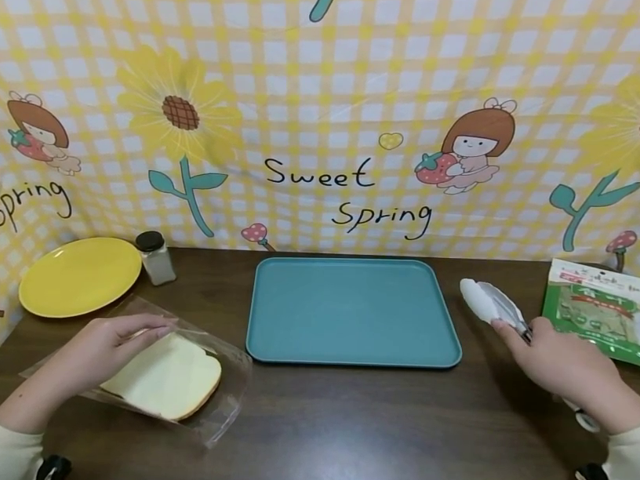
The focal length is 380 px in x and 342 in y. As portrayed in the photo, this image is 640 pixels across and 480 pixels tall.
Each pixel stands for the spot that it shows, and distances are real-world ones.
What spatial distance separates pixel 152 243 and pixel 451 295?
19.44 inches

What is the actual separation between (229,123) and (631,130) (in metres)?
0.522

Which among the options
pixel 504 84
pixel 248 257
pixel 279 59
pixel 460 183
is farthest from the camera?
pixel 248 257

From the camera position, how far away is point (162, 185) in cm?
61.3

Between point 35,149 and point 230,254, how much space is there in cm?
37.8

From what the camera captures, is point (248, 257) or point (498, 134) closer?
point (498, 134)

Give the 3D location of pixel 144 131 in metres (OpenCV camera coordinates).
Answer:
(-0.262, -0.181, 0.543)

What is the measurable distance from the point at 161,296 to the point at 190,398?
231 millimetres

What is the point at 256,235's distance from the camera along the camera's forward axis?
700 millimetres

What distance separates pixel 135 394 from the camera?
45.9 cm

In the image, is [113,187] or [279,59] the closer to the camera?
[279,59]

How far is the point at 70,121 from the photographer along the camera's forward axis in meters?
0.502

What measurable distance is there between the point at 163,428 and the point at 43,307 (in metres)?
0.294

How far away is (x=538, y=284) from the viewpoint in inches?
27.19

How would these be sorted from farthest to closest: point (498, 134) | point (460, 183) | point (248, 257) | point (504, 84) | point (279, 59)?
point (248, 257)
point (460, 183)
point (498, 134)
point (504, 84)
point (279, 59)

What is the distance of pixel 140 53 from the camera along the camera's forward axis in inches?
17.81

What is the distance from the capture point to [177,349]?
0.508m

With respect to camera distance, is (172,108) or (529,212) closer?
(172,108)

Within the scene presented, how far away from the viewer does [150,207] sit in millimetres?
632

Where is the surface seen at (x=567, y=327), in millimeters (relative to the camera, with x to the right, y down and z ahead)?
(360, 142, 611)

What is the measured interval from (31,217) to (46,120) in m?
0.239

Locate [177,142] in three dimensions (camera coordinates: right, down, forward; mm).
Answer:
(-218, -166, 560)

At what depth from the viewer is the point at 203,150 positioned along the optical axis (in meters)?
0.562
